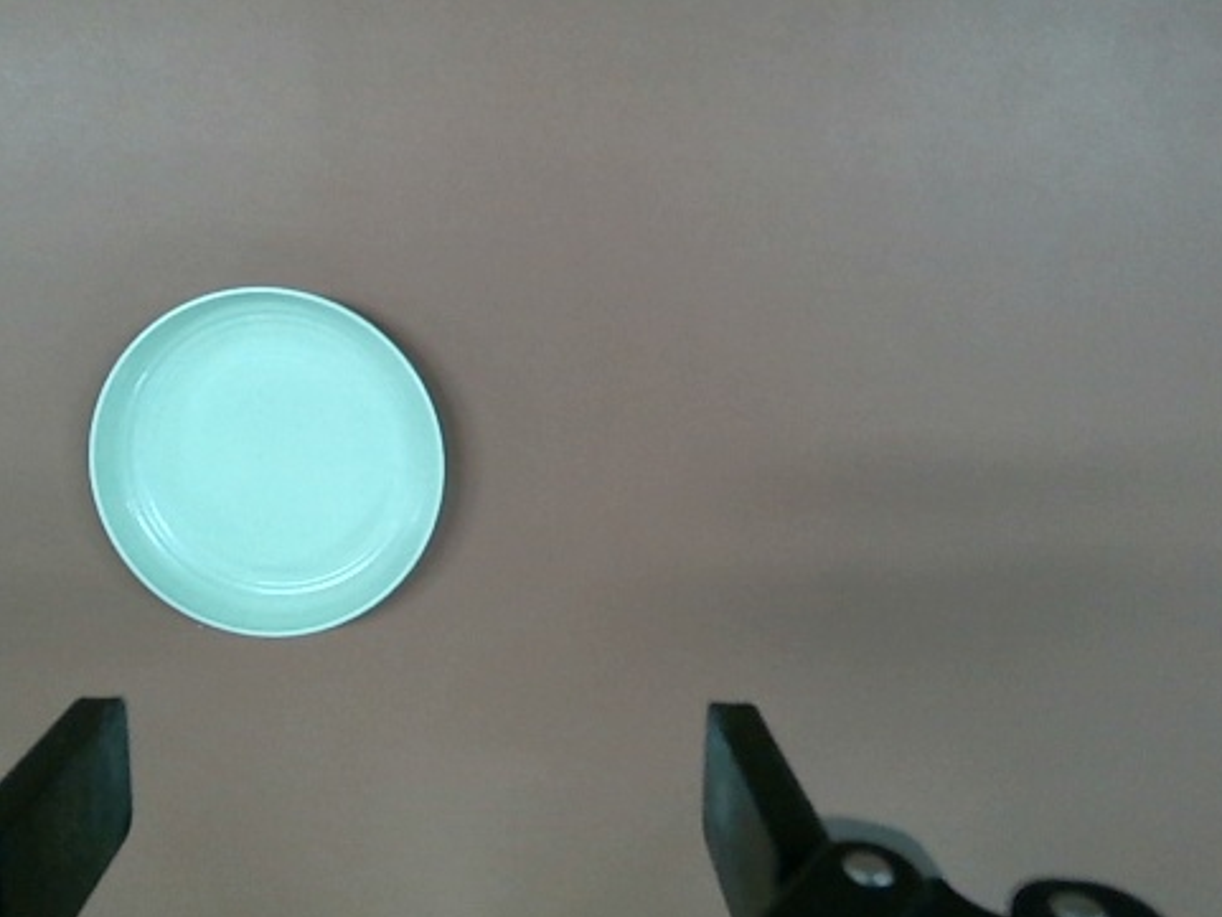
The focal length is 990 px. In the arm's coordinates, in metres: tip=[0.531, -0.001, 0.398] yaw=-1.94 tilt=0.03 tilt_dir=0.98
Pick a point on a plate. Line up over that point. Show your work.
Plate: pixel (268, 453)
Spot straight below the gripper: (485, 394)
Offset right in the picture ≈ -0.125 m
Offset up in the picture ≈ -0.031 m
Picture right, in the arm's axes = (cos(yaw), sin(yaw)) = (cos(-1.94), sin(-1.94)) = (-0.361, -0.933)
Picture up, in the arm's axes = (-sin(yaw), cos(yaw)) = (0.933, -0.361)
Move = offset right * picture right + offset up * picture up = -0.125 * (-0.361, -0.933) + (-0.031) * (0.933, -0.361) = (0.016, 0.128) m
New position = tip + move = (0.531, -0.001) + (0.016, 0.128) = (0.547, 0.127) m
Distance to move = sqrt(0.016^2 + 0.128^2) = 0.129 m
Lined up before the move (within 0.02 m)? 0.129 >= 0.02, so no
